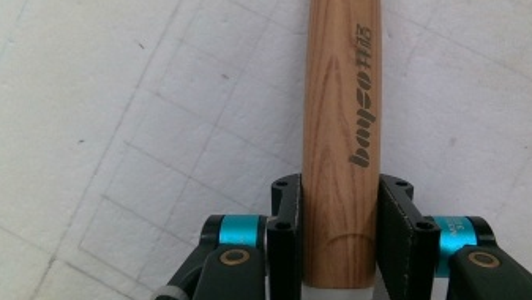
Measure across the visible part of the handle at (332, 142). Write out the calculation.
Real size ~ 1.8 cm
Endpoints: (303, 142), (378, 144)
Apparent size = sqrt((378 - 303)**2 + (144 - 142)**2) = 75 px
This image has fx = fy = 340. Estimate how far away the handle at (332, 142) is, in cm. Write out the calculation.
Distance = focal length * real size / apparent size = 340 * 1.8 / 75 = 8.2 cm
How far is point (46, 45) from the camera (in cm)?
11.7
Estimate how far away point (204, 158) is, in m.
0.11
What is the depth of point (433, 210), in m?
0.11
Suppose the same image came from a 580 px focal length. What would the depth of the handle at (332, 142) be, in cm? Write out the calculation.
Distance = focal length * real size / apparent size = 580 * 1.8 / 75 = 13.9 cm
